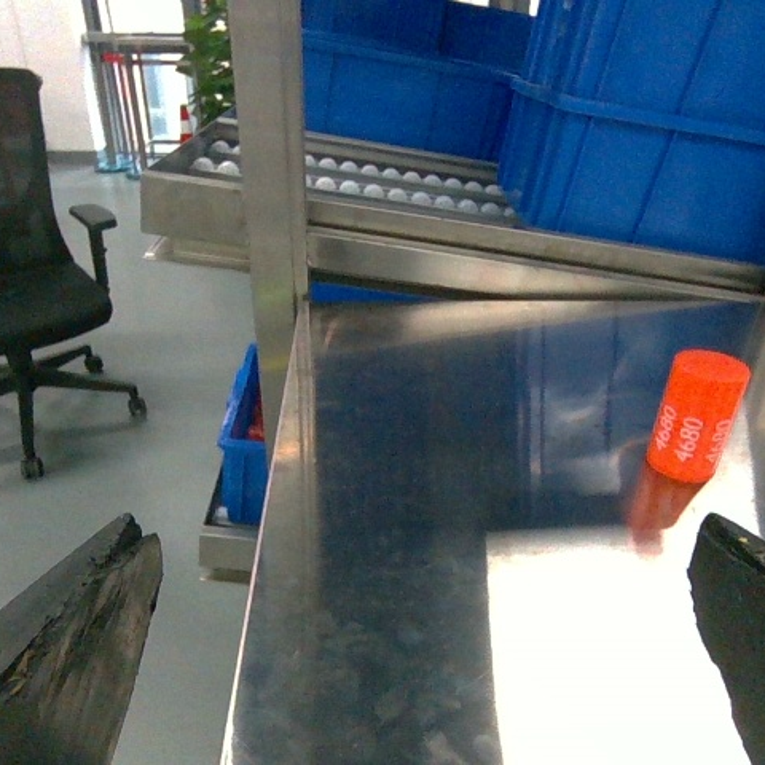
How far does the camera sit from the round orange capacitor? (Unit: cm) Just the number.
41.3

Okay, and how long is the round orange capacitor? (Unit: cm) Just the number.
9.3

